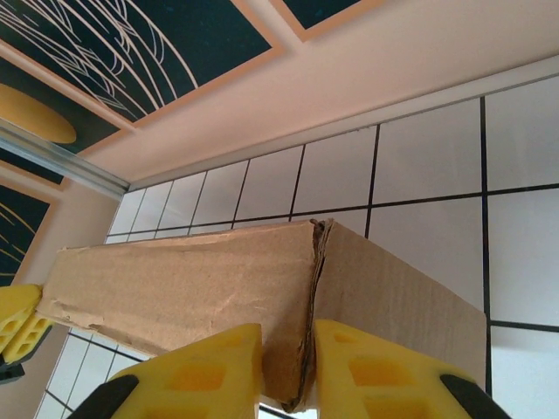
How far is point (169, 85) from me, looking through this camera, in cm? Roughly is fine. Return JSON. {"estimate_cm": 45}
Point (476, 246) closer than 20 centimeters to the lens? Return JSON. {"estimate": false}
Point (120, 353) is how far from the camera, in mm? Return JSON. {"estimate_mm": 516}
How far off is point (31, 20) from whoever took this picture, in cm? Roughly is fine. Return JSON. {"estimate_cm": 40}
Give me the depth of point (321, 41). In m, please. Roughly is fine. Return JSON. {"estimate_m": 0.34}
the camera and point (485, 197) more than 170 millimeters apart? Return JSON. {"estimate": true}
